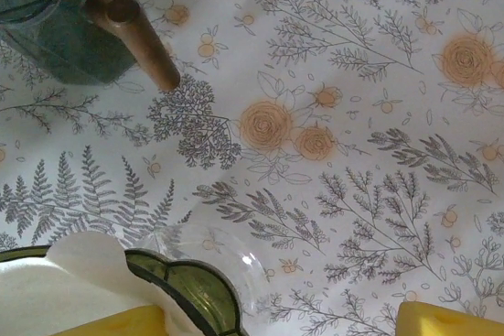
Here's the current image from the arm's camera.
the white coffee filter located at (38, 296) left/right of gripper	left
